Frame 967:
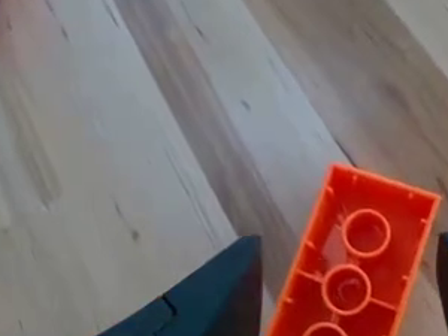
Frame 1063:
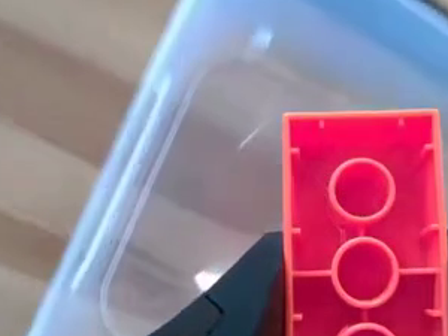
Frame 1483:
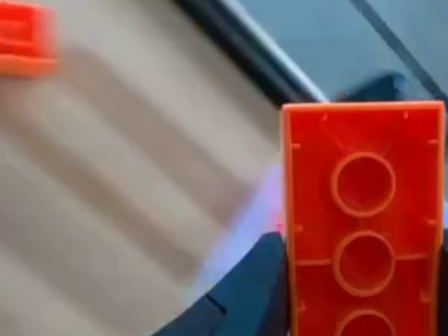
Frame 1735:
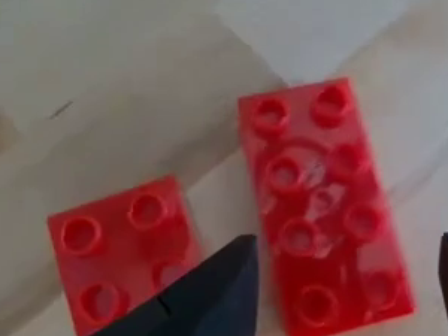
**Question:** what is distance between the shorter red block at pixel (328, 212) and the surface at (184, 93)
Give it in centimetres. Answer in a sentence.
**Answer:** distance from the shorter red block at pixel (328, 212) to the surface at (184, 93) is roughly 6.0 centimeters

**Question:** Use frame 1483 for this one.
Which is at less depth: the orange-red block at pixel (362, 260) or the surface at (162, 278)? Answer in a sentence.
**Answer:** Out of the orange-red block at pixel (362, 260) and the surface at (162, 278), closest to the camera is the orange-red block at pixel (362, 260).

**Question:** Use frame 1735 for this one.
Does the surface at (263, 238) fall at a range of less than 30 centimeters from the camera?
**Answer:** yes

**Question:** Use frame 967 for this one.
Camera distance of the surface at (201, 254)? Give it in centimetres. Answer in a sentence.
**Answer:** The range from the camera to the surface at (201, 254) is 15.9 centimeters.

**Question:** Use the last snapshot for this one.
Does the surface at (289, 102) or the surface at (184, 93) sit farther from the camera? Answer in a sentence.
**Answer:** Looking at the surface at (289, 102) and the surface at (184, 93), the one further back is the surface at (184, 93).

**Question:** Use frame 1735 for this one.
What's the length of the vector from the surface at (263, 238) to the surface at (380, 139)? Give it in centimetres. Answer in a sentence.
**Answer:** As the crow flies, the surface at (263, 238) to the surface at (380, 139) is 4.6 centimeters.

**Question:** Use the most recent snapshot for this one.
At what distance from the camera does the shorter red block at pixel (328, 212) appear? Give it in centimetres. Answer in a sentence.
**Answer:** The range from the camera to the shorter red block at pixel (328, 212) is 11.7 centimeters.

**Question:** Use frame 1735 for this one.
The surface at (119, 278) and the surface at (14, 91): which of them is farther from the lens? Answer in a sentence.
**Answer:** Comparing how far the surface at (119, 278) and the surface at (14, 91) are from the camera, the farther is the surface at (14, 91).

